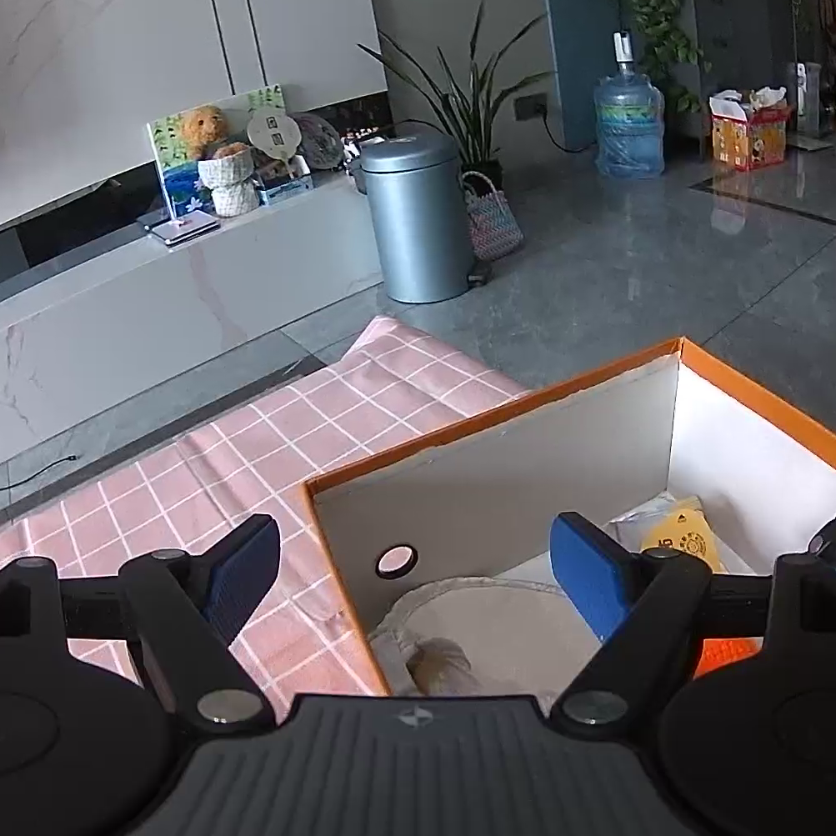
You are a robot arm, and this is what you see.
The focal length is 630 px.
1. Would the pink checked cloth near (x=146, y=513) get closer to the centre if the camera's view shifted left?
Yes
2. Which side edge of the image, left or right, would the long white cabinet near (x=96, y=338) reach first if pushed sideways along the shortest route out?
Left
